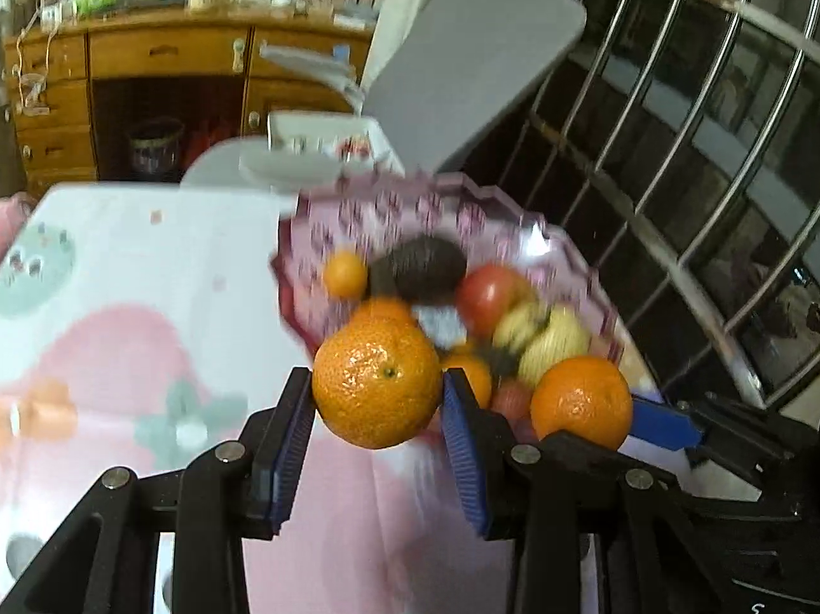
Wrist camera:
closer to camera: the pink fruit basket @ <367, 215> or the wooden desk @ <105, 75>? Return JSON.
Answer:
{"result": "pink fruit basket"}
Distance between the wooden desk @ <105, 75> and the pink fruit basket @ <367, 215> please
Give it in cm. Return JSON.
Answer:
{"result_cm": 103.7}
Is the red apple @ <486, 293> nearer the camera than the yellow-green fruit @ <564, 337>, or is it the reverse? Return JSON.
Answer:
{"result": "yellow-green fruit"}
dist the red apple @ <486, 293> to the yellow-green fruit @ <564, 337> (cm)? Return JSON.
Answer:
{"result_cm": 8.0}
